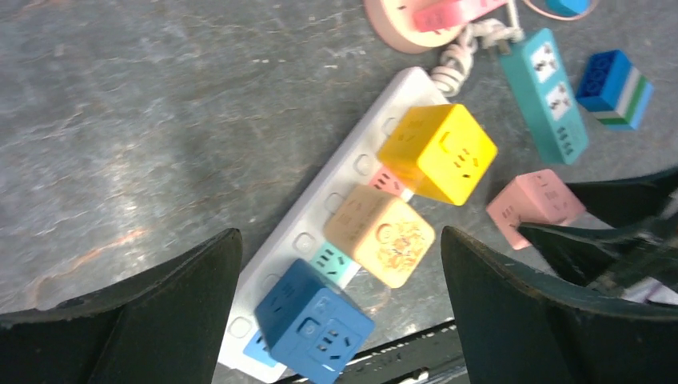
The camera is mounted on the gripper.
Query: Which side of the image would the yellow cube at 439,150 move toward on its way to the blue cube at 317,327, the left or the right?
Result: left
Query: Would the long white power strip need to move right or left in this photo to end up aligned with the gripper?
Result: right
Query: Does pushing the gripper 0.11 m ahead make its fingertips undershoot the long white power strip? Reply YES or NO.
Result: NO
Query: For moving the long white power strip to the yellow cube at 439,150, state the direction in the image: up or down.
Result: up
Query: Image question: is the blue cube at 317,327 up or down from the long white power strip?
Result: down
